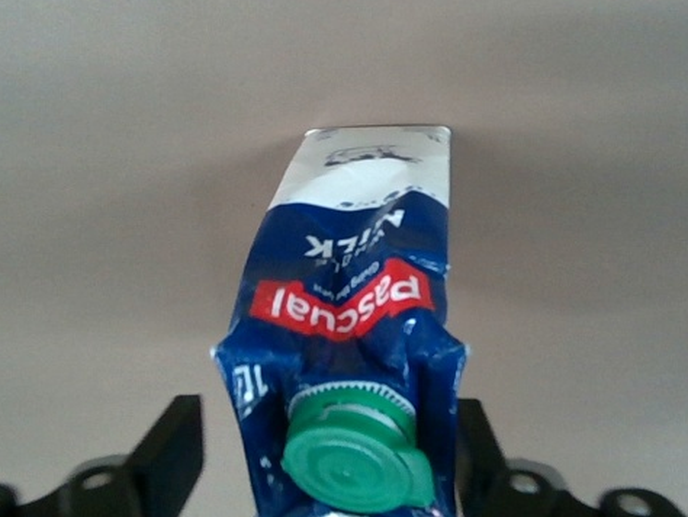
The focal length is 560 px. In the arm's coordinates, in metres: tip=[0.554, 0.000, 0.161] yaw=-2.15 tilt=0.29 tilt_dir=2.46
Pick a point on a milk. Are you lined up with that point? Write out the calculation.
Milk: at (359, 304)
Going straight down, the gripper lands at: (332, 423)
Gap right in the picture ≈ 0.008 m
Gap up in the picture ≈ 0.042 m
Picture right, in the arm's axes = (cos(yaw), sin(yaw)) = (cos(-2.15), sin(-2.15)) = (-0.547, -0.837)
Picture up, in the arm's axes = (-sin(yaw), cos(yaw)) = (0.837, -0.547)
Move = gap right × picture right + gap up × picture up = 0.008 × (-0.547, -0.837) + 0.042 × (0.837, -0.547) = (0.031, -0.030) m
Goal = tip + move = (0.554, 0.000) + (0.031, -0.030) = (0.585, -0.030) m
Distance to move = √(0.031² + (-0.030)²) = 0.043 m
Lined up (within 0.02 m)? 0.043 ≥ 0.02, so no
